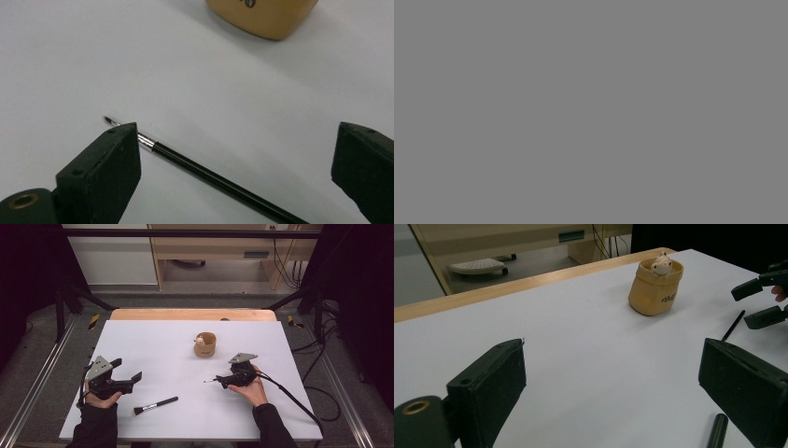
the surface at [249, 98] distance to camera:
15 centimetres
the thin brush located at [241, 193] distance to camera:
12 centimetres
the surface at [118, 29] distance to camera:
19 centimetres
